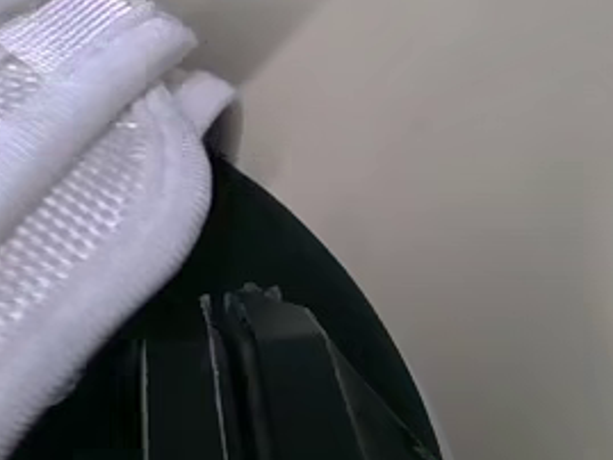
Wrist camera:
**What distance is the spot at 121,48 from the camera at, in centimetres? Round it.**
approximately 9 centimetres

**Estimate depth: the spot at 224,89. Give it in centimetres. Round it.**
approximately 11 centimetres

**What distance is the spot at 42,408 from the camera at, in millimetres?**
approximately 74 millimetres

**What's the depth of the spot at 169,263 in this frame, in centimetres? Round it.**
approximately 8 centimetres

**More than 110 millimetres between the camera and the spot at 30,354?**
no

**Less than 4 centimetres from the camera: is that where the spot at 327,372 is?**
no

